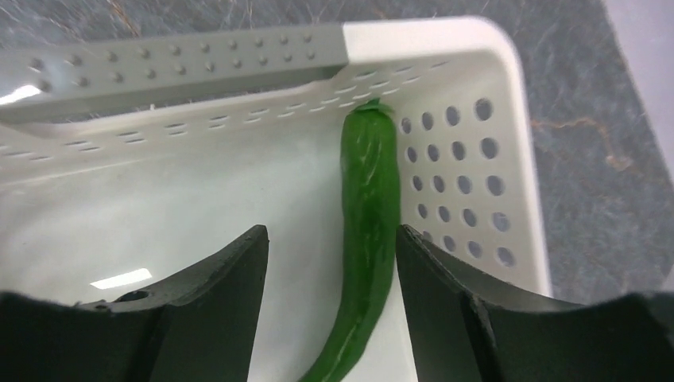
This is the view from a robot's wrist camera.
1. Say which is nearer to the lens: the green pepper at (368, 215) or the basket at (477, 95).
the basket
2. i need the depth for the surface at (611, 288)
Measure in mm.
~290 mm
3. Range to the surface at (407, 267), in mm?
~124 mm
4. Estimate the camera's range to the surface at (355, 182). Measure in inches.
~6.5 in
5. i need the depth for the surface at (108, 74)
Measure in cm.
~7.1 cm
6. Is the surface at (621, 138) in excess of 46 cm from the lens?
no
